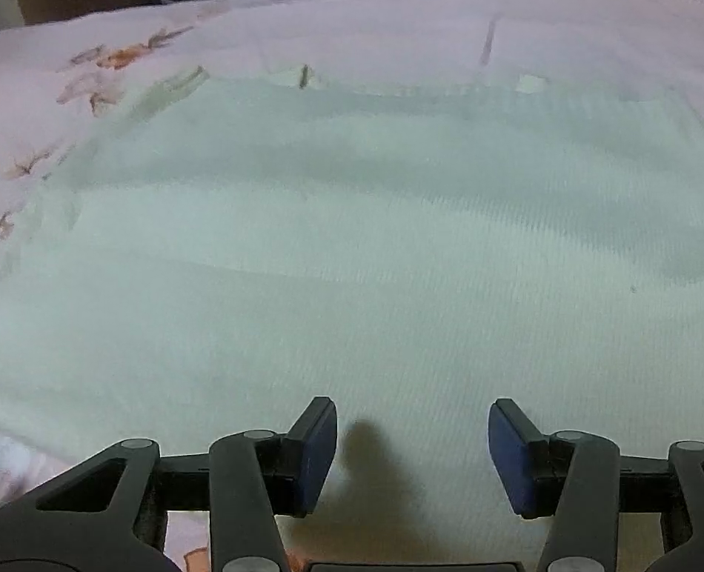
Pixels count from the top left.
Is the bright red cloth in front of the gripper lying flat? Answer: The cloth in front of the gripper is a pale, whitish-green colour rather than bright red, and it is spread out mostly flat.
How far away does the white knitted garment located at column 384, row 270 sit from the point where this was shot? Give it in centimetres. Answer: 22.1
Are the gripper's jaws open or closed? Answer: The gripper is open, with a clear gap between its two jaws.
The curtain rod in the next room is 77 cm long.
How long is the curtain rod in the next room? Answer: 77 cm
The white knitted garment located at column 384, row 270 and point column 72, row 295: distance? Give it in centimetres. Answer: 15.0
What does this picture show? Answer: A dark two-fingered gripper is held over a pale piece of fabric spread out on a light pink sheet with a floral pattern.
